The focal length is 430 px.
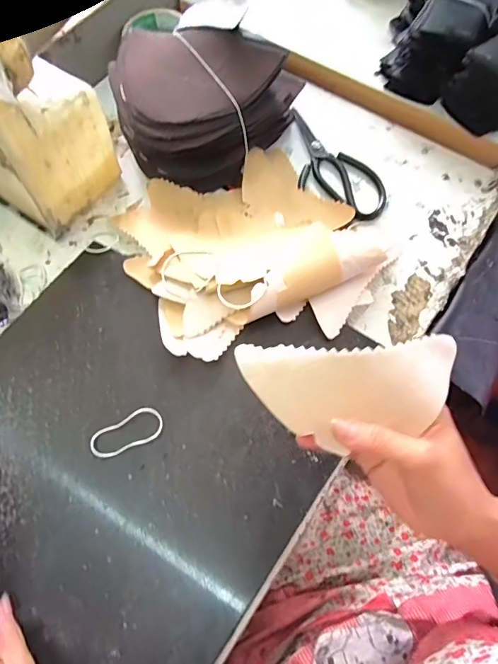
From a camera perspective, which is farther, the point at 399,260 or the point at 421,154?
the point at 421,154

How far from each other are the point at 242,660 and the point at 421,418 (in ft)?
0.976

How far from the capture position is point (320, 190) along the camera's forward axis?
1.690 feet

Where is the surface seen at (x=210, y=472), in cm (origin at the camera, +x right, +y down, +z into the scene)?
(-3.5, 12.6, 38.7)

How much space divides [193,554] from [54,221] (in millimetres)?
364

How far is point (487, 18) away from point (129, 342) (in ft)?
1.752

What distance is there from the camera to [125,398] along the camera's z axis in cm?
41.1

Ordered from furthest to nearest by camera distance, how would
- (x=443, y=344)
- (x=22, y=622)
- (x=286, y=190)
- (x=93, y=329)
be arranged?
(x=286, y=190) > (x=93, y=329) > (x=22, y=622) > (x=443, y=344)

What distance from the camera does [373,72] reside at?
557 millimetres

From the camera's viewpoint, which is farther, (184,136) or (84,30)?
(84,30)

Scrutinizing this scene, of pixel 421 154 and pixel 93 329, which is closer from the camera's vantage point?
pixel 93 329

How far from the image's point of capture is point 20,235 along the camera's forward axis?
19.50 inches

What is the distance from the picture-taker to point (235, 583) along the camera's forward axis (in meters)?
0.357

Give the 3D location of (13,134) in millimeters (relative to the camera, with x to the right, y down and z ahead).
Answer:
(-207, -174, 381)

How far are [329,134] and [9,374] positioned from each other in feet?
1.511

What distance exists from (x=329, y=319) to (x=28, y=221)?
361 millimetres

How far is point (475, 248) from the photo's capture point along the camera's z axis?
0.490 m

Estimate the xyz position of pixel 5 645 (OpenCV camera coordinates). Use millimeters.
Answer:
(-177, 228, 314)

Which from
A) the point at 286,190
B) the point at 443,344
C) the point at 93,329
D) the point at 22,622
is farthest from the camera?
the point at 286,190

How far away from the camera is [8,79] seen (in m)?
0.362

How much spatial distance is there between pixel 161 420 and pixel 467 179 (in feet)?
1.488

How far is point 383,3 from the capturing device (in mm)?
597

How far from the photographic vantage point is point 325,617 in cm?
37.2
